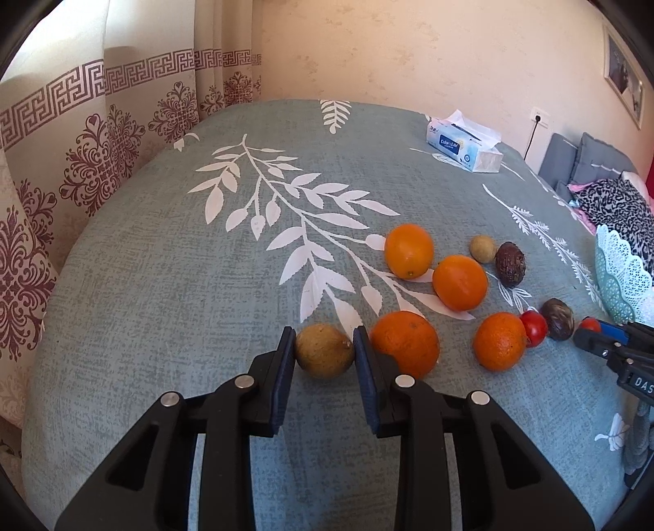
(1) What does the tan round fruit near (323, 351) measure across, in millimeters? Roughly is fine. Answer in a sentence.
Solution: The physical width of the tan round fruit near (323, 351) comes out to 28 millimeters.
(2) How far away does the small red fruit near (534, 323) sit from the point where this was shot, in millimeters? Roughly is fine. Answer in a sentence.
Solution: Measured from the camera, the small red fruit near (534, 323) is 133 millimeters away.
